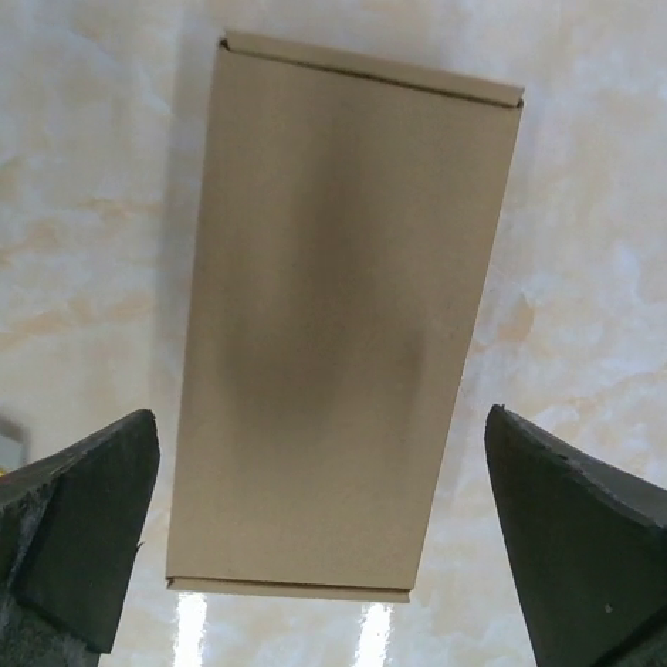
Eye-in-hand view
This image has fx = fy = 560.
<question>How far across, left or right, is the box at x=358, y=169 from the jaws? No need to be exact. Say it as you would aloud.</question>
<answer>ten millimetres to the right</answer>
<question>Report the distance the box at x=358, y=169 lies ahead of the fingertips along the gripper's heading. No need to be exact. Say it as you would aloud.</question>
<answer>sixty-six millimetres</answer>
